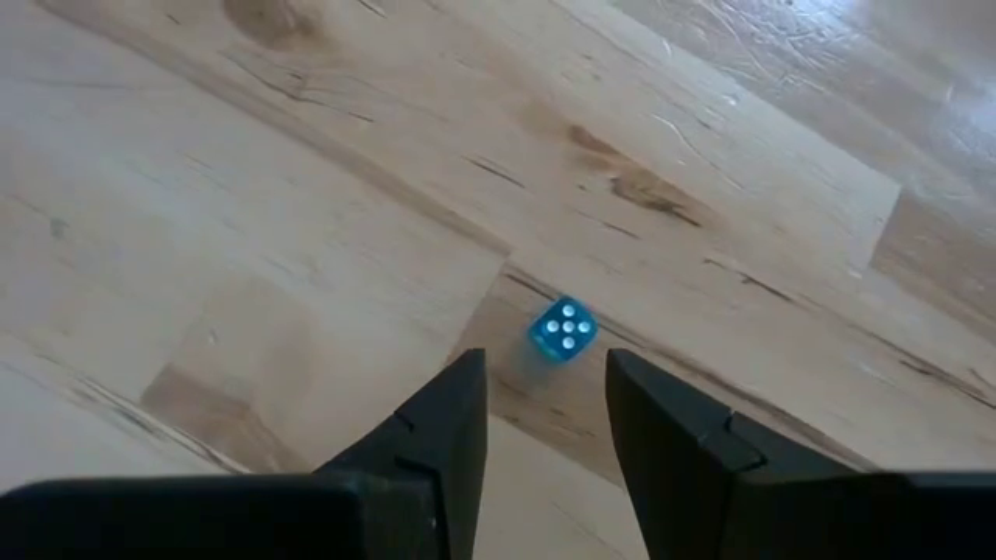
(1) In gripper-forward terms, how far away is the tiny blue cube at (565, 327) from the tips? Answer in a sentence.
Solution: Measured along the approach axis, the fingertips are short of the tiny blue cube at (565, 327) by 25 millimetres.
